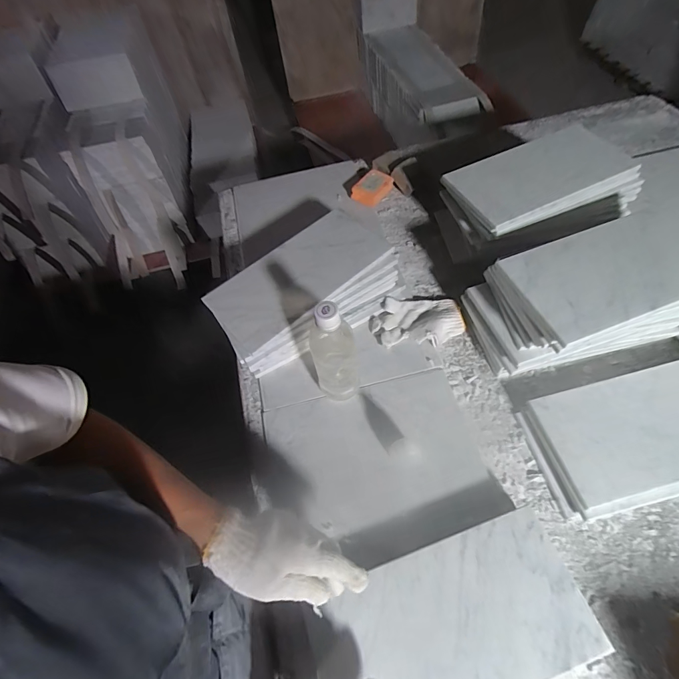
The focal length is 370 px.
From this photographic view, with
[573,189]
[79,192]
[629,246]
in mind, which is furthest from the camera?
[79,192]

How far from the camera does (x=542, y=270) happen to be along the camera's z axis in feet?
1.717

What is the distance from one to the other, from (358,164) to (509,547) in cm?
85.5

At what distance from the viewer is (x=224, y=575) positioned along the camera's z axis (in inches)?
14.13

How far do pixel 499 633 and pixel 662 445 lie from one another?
33.8cm

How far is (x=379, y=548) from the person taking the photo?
48.7 cm

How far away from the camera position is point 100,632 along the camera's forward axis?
0.199 meters

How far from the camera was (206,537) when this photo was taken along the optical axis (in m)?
0.363

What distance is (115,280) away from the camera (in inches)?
67.25

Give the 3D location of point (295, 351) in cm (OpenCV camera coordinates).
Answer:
(-7.6, 2.1, 65.2)

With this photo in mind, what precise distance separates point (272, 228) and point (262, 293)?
282mm

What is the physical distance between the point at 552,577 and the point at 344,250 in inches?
21.21

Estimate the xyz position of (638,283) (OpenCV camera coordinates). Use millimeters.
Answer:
(397, -74, 497)

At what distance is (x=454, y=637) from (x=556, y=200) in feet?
2.112

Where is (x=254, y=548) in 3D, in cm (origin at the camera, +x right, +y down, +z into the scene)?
(-8.2, 20.2, 36.4)

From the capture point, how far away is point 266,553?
1.187 ft

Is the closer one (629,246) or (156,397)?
(629,246)

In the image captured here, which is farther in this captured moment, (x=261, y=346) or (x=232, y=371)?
(x=232, y=371)

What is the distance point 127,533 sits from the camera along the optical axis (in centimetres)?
26.2

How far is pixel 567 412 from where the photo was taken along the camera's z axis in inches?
21.42

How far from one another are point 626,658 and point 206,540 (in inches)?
19.44

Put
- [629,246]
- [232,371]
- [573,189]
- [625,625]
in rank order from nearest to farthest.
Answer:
[625,625] → [629,246] → [573,189] → [232,371]

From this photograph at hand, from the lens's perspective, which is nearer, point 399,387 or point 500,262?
point 500,262
